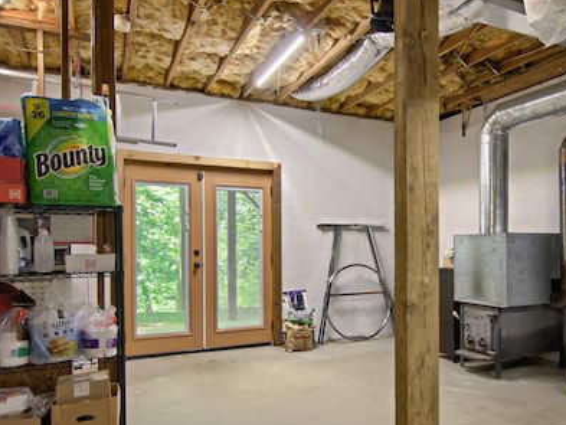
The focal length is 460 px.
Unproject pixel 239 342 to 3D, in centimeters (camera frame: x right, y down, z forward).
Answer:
(-48, 148, 528)

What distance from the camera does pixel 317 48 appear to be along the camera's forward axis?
13.9ft

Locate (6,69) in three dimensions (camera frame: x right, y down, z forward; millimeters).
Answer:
(-2424, -1250, 4579)

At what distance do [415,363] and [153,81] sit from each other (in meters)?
4.39

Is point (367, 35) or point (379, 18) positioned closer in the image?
point (379, 18)

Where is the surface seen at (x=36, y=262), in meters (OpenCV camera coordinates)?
(-1.29, 0.28, 2.63)

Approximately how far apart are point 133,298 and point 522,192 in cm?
423

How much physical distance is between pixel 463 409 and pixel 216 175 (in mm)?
3534

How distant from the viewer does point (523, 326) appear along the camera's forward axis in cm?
392

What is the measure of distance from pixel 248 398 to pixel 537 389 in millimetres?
2306

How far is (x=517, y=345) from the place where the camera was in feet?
12.7

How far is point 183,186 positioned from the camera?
5.23m

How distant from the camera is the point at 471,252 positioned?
13.7 ft

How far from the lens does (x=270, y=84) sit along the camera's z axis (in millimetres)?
5192

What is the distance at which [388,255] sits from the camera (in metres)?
5.90

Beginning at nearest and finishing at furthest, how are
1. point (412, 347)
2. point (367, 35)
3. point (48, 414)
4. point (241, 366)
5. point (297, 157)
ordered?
point (412, 347), point (48, 414), point (367, 35), point (241, 366), point (297, 157)

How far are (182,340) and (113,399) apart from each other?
2475 millimetres

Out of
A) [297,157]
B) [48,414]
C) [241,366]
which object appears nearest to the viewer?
[48,414]

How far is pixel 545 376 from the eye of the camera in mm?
3776

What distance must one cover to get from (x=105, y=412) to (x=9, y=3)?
2.91 m

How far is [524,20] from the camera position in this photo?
111 inches

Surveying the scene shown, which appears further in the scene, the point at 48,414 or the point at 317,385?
the point at 317,385
